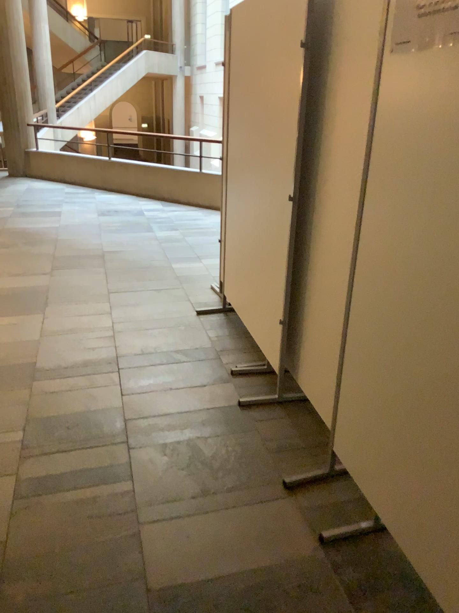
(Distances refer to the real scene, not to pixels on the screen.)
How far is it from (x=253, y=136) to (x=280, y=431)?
62.1 inches

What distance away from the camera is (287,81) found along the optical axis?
2.18m

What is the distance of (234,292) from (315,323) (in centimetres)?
114

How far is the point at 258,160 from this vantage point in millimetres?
2652

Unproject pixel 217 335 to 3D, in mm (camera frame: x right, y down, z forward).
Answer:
(-85, 201, 3332)

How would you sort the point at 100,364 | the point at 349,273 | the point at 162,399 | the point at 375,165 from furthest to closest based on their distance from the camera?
the point at 100,364, the point at 162,399, the point at 349,273, the point at 375,165

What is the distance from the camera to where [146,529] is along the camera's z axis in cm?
183

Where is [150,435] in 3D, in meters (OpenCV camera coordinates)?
(-0.37, 0.60, 2.34)

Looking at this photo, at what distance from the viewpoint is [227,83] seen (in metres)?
3.06

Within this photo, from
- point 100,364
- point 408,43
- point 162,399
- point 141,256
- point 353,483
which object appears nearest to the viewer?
point 408,43

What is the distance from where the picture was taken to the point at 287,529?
1848 mm

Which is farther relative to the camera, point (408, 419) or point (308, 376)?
point (308, 376)

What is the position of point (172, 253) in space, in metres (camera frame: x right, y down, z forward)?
(-0.57, -0.50, 4.98)

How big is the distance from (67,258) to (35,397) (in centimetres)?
237

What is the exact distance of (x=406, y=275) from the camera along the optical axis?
4.80 feet

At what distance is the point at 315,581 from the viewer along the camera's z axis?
1643 mm

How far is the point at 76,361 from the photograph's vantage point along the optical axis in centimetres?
296

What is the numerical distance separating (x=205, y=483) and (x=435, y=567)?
0.93 m

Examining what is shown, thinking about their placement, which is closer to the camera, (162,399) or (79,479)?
(79,479)

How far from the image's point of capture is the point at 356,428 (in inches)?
72.3

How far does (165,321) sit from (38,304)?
99 centimetres

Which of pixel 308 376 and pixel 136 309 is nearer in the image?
pixel 308 376

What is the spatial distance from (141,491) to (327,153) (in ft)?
5.03
